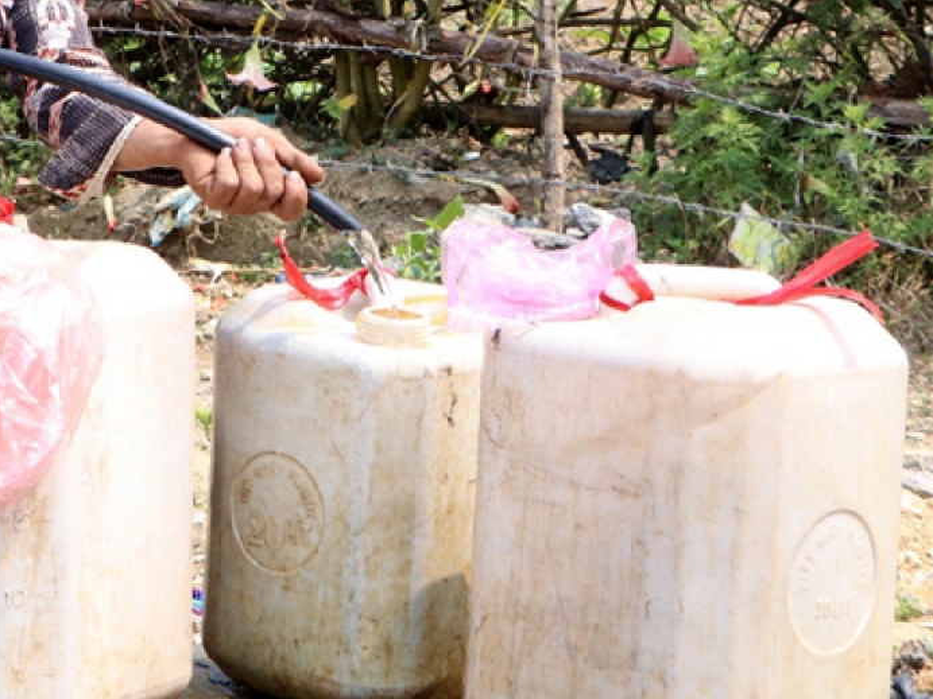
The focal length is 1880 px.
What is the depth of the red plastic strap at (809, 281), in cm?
224.8
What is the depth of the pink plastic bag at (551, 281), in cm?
227.9
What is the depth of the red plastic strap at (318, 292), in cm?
260.7
